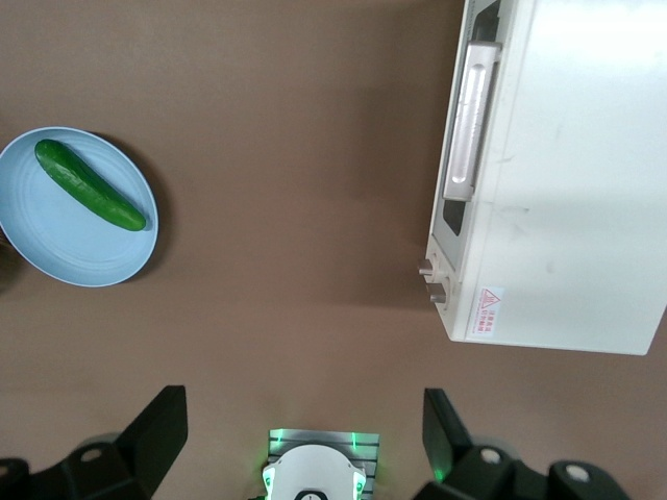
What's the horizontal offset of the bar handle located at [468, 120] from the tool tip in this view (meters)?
0.121 meters right
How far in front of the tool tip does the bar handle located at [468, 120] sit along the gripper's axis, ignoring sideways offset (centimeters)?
21.1 centimeters
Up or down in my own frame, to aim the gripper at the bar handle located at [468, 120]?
up
